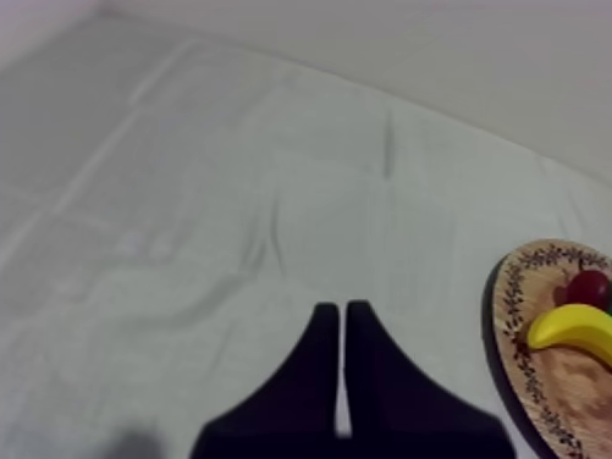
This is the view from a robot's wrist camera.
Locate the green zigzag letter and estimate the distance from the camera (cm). No green zigzag letter in view, so I can't say.
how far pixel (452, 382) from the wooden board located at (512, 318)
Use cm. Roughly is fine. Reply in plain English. Straight line: 9 centimeters.
